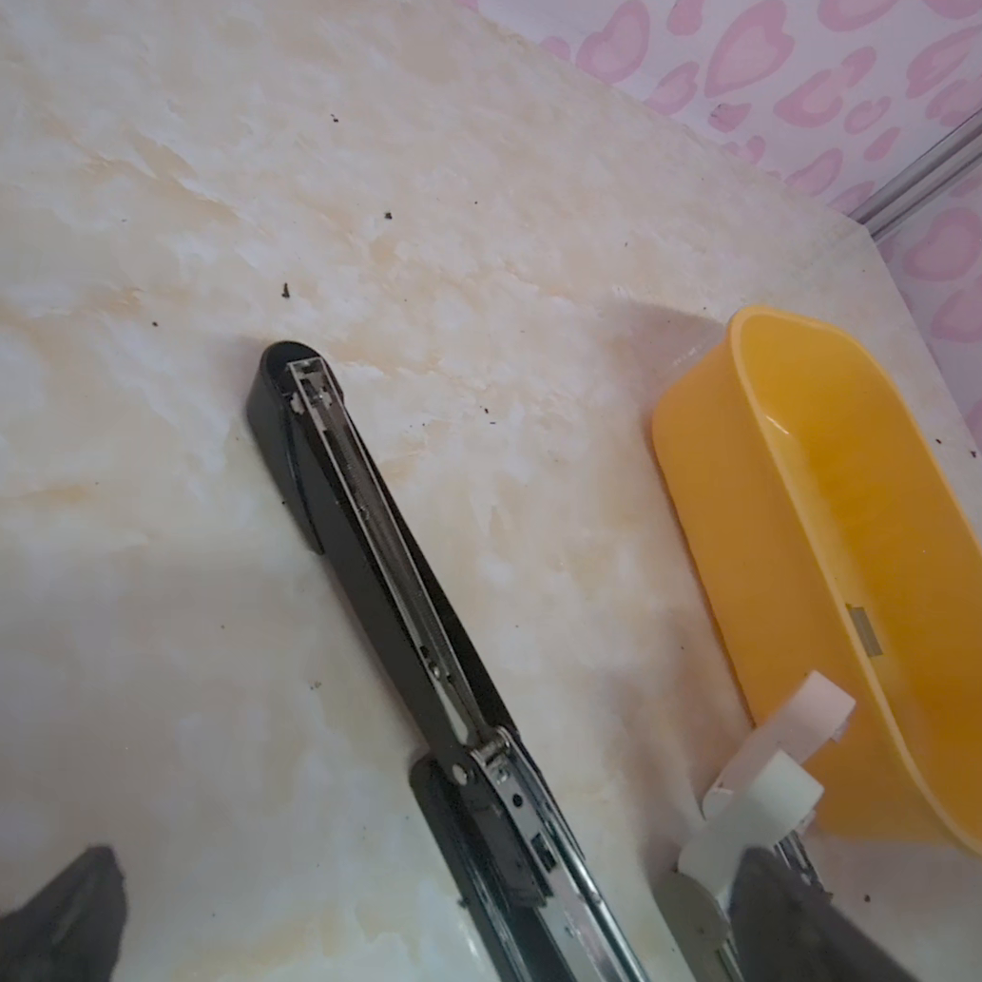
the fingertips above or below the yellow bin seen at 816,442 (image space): Below.
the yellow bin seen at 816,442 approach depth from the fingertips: 13 inches.
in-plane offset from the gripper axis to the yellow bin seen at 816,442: Right: 10 inches / down: 2 inches.
